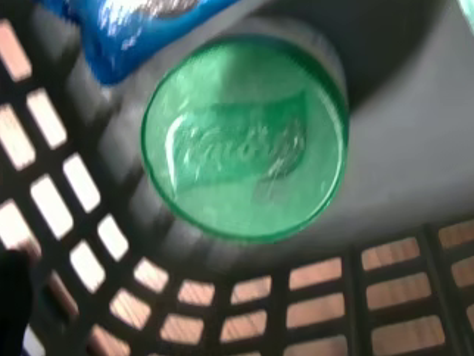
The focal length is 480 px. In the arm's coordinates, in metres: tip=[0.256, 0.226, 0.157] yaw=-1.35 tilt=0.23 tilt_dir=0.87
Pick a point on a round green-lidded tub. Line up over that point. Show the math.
Round green-lidded tub: pixel (245, 121)
Going straight down, the gripper lands at: (275, 169)
Offset right in the picture ≈ -0.010 m
Offset up in the picture ≈ 0.016 m
Picture right, in the arm's axes = (cos(yaw), sin(yaw)) = (cos(-1.35), sin(-1.35)) = (0.219, -0.976)
Picture up, in the arm's axes = (-sin(yaw), cos(yaw)) = (0.976, 0.219)
Move = offset right × picture right + offset up × picture up = -0.010 × (0.219, -0.976) + 0.016 × (0.976, 0.219) = (0.013, 0.013) m
New position = tip + move = (0.256, 0.226) + (0.013, 0.013) = (0.269, 0.239) m
Distance to move = √(0.013² + 0.013²) = 0.018 m
Lined up already (within 0.02 m)? 0.018 < 0.02, so yes
